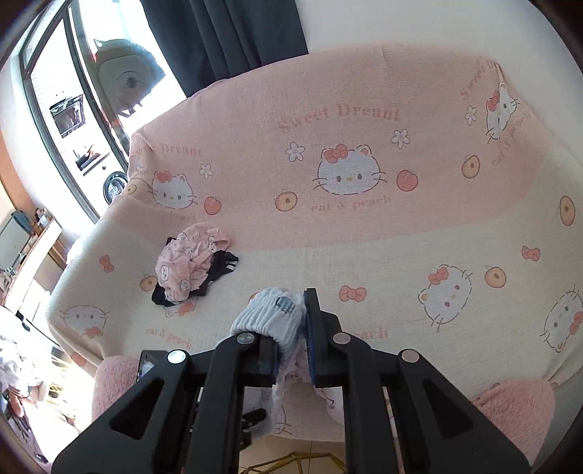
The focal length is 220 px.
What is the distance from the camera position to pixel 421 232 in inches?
17.70

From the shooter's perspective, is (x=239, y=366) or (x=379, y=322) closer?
(x=239, y=366)

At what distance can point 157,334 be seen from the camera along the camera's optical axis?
44.8 cm

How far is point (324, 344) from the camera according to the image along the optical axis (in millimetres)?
77

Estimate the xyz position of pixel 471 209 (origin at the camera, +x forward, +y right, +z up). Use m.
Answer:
(0.424, 0.453, 0.078)

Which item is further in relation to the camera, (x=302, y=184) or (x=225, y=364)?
(x=302, y=184)

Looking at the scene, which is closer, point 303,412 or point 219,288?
point 303,412

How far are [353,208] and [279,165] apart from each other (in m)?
0.231

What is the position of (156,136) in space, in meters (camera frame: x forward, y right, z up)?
(0.610, -0.462, 0.355)

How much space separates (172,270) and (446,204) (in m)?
0.703

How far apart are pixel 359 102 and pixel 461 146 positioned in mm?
309

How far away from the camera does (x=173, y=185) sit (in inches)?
26.88

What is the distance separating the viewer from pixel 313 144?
54.8cm

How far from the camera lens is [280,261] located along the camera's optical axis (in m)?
0.520

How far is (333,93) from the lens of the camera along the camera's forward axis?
46.9 cm

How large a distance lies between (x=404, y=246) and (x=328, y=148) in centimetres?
31.0

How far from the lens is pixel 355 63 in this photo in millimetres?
417

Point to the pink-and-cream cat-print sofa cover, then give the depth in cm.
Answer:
(383, 255), 44.6 cm
